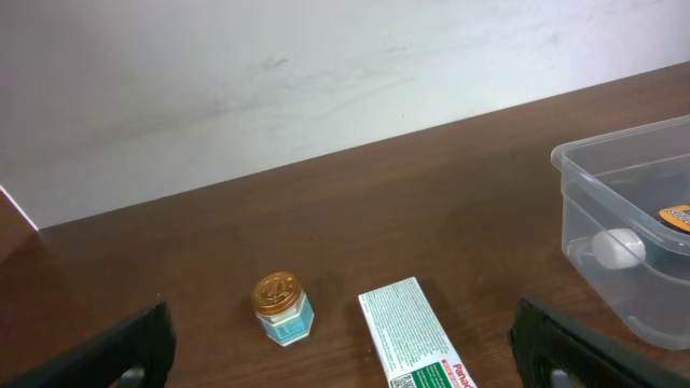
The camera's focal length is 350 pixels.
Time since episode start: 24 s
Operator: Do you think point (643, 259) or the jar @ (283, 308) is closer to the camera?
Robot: Point (643, 259) is nearer the lens.
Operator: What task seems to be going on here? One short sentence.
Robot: The open gripper seems to be getting ready to pick up items from the table, perhaps to put them in a bin.
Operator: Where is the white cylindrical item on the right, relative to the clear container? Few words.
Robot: inside the clear container
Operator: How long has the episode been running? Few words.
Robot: 24 seconds
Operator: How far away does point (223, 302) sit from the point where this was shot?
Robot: About 36.4 centimetres from the camera.
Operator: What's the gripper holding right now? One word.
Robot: Nothing
